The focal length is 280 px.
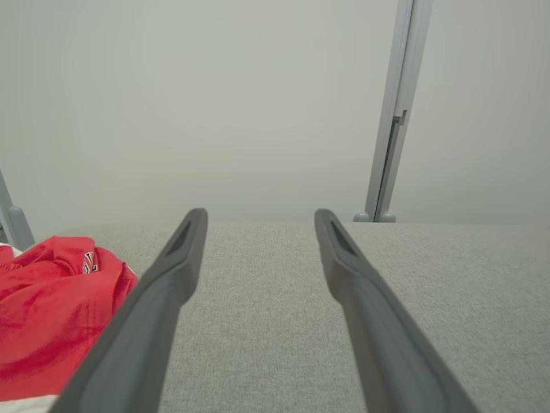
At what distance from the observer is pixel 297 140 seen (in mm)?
666

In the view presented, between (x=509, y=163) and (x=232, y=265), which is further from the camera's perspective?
(x=509, y=163)

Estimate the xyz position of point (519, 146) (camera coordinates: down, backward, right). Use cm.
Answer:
(-14.6, -66.8, 59.6)

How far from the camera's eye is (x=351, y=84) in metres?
0.609

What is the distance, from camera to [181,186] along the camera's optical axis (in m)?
0.719

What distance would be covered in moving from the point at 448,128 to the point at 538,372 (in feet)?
1.893

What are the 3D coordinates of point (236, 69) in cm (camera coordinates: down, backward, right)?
(-29.8, -59.7, -8.4)

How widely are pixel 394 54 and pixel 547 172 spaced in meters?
0.511

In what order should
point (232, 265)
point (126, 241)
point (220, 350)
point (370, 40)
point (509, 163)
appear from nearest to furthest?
point (220, 350), point (232, 265), point (126, 241), point (370, 40), point (509, 163)

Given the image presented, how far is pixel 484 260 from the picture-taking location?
0.349m

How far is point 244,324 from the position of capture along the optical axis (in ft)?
0.835

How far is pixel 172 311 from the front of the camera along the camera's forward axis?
2.83 inches

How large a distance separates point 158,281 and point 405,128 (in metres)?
0.705

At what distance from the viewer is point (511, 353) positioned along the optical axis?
0.229m

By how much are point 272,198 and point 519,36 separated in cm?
64.5

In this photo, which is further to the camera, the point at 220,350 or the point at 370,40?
the point at 370,40

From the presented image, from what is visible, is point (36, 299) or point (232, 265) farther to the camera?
point (232, 265)

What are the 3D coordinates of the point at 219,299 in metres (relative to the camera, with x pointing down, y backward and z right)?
(0.094, -0.282, -0.055)

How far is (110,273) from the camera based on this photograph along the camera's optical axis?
0.837 ft

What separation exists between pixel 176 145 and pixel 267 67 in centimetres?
28.1

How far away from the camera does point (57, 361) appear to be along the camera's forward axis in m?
0.214

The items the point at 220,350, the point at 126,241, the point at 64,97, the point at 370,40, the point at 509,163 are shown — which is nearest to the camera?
the point at 220,350

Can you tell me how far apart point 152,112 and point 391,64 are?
0.544 m
